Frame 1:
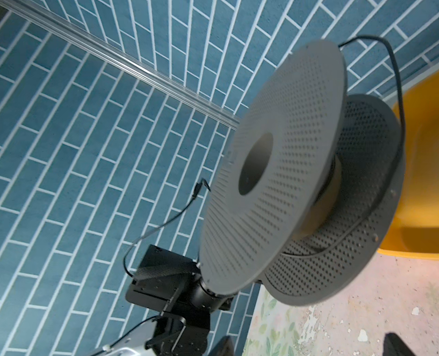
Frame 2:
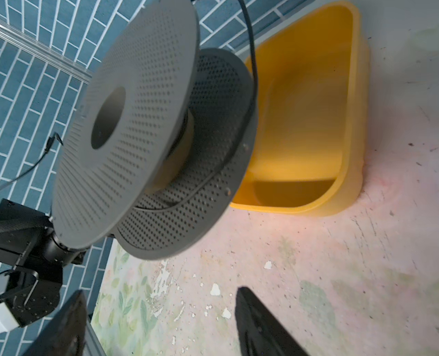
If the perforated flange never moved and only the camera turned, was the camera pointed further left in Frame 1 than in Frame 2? yes
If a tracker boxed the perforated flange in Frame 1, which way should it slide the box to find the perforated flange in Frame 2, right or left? left
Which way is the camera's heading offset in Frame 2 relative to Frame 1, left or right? right
